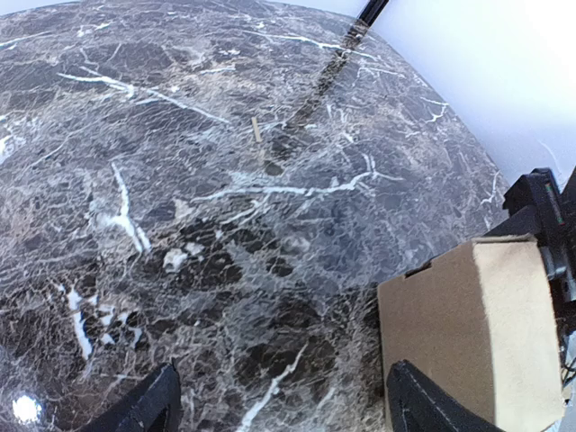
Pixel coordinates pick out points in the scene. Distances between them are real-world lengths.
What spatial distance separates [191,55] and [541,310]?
0.361m

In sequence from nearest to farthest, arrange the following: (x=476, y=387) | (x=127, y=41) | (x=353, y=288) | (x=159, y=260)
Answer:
(x=476, y=387)
(x=159, y=260)
(x=353, y=288)
(x=127, y=41)

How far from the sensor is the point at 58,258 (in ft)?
0.485

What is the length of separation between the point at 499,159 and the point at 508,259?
590mm

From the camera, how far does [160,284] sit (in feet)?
0.555

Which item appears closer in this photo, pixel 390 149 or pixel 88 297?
pixel 88 297

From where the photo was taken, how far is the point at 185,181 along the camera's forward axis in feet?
0.691

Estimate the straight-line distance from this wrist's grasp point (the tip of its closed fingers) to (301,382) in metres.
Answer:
0.094

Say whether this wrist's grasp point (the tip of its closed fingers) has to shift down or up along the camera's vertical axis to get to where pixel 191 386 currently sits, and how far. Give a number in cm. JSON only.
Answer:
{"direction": "down", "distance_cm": 3.9}

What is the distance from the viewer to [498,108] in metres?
0.524

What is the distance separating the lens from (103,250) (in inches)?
6.42

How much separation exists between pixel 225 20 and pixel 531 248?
420mm

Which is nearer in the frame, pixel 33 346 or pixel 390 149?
pixel 33 346

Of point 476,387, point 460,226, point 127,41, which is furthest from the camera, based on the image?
point 460,226

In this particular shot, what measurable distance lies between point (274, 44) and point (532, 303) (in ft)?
1.287

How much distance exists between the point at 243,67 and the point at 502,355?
1.101ft

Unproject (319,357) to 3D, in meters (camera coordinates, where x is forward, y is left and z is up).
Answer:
(0.185, -0.026, -0.091)

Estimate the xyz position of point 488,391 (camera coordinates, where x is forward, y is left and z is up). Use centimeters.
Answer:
(10.0, -9.2, -7.7)

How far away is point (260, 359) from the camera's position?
0.560ft

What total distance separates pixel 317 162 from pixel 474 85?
1.766 feet

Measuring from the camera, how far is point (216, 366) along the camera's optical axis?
158 mm

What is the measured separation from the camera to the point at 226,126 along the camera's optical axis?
0.830ft

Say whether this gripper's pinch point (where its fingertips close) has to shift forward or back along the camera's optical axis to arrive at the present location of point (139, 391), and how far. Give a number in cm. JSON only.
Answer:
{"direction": "back", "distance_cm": 2.3}

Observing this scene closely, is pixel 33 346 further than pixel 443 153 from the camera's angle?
No

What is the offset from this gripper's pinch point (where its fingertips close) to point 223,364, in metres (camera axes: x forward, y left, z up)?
(0.068, 0.035, -0.030)

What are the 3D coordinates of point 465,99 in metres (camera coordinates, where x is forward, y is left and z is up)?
(0.576, -0.418, 0.266)

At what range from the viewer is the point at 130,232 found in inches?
6.94
